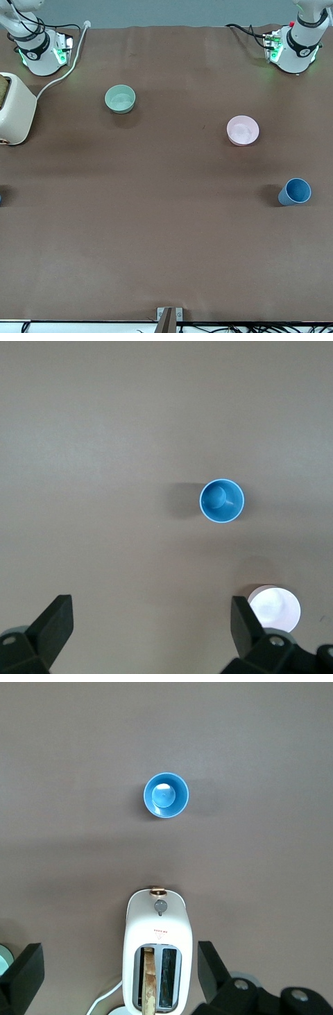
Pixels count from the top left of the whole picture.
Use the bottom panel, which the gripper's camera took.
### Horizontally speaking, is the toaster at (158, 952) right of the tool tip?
Yes

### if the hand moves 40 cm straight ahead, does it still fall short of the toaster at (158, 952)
No

